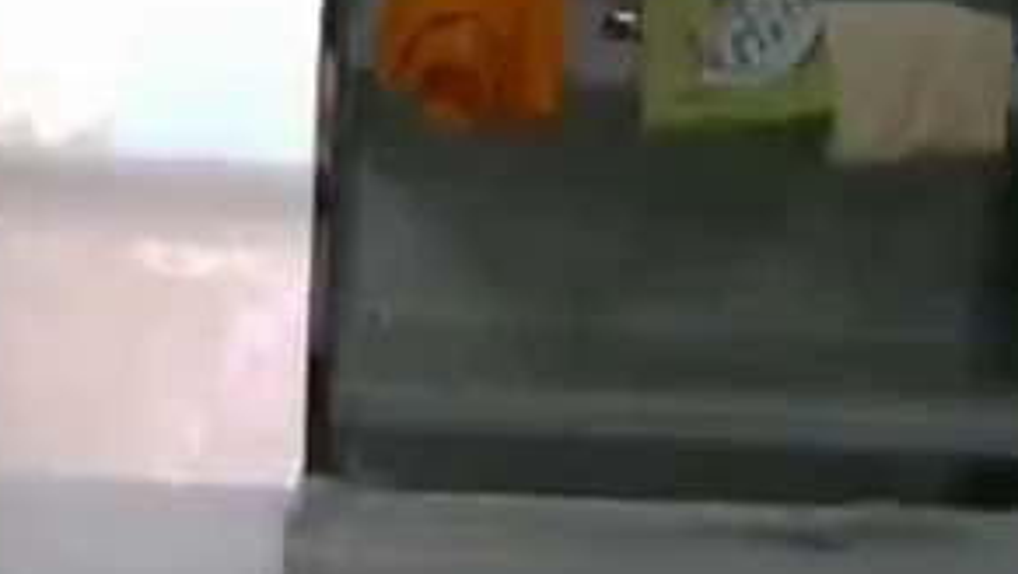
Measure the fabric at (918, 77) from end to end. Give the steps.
Physical span ≈ 15.3 cm
Endpoints: (918, 1), (918, 155)
Span in pixels = 155 - 1 = 154 px
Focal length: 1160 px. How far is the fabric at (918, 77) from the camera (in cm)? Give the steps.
Distance = focal length * physical span / span in pixels = 1160 * 15.3 / 154 = 115.2 cm
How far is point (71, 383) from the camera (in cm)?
180.3
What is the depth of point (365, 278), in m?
1.545
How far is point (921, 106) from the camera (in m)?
1.159
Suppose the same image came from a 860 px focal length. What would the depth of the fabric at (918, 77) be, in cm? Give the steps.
Distance = focal length * physical span / span in pixels = 860 * 15.3 / 154 = 85.4 cm
